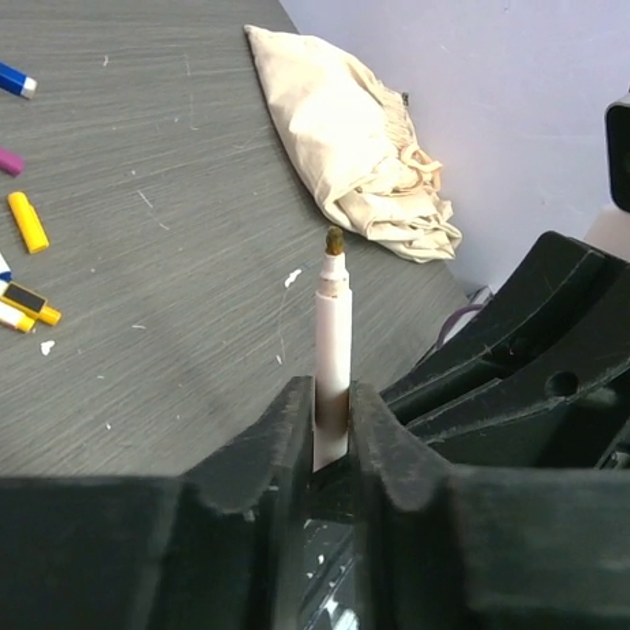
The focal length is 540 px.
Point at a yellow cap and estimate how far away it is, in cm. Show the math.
Pixel: (33, 235)
Edge pixels: (15, 193), (41, 250)
Span in the image = √((41 - 15)² + (250 - 193)²) = 63 px
True span ≈ 4.2 cm
Depth = focal length × true span / span in the image = 540 × 4.2 / 63 = 36.0 cm
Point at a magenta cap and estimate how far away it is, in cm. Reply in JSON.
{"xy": [10, 162], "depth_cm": 35.4}
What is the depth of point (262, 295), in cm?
47.8
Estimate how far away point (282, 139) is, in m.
0.575
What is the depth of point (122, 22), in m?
0.489
